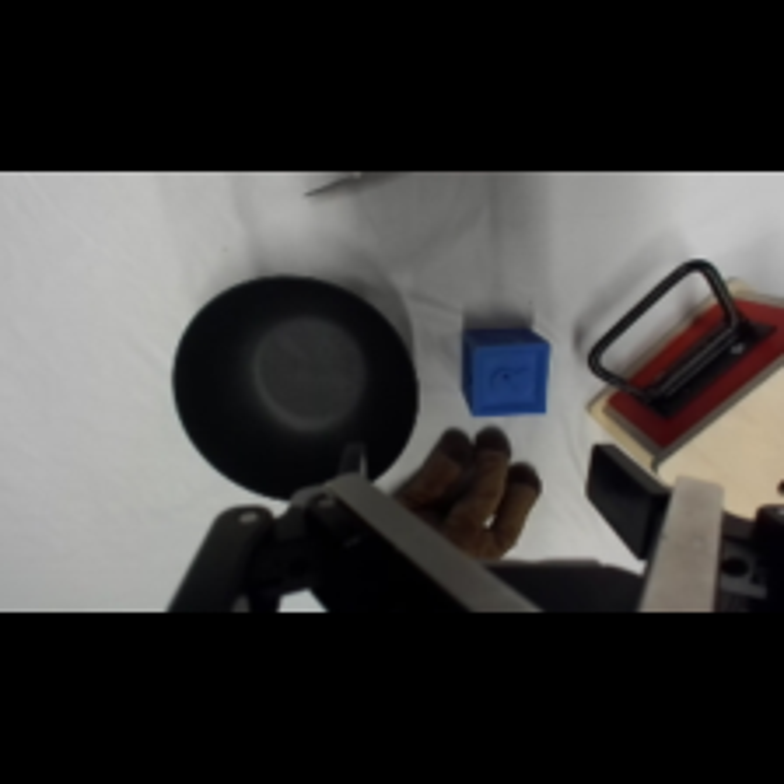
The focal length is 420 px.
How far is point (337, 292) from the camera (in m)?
0.279
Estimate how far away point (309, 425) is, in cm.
37.0
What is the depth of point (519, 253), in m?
0.326
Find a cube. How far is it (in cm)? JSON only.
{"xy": [505, 369], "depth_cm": 30.5}
